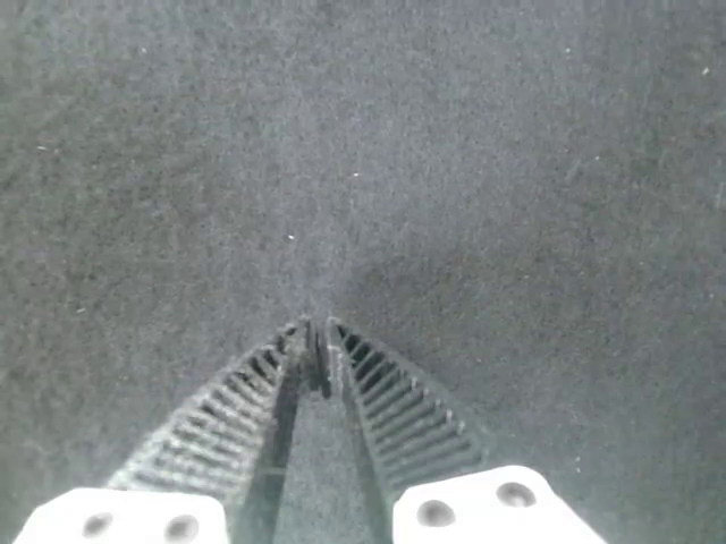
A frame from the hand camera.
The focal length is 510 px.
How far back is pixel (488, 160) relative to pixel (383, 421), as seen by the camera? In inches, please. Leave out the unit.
1.8

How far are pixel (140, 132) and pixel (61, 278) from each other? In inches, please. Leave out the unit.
1.8

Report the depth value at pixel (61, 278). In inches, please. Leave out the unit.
5.6

